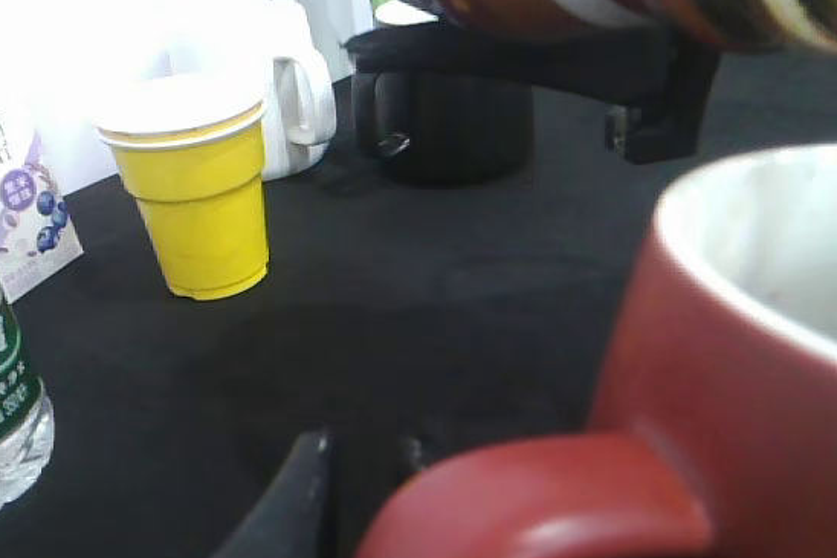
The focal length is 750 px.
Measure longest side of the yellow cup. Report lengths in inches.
4.1 inches.
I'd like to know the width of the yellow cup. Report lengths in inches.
2.3 inches.
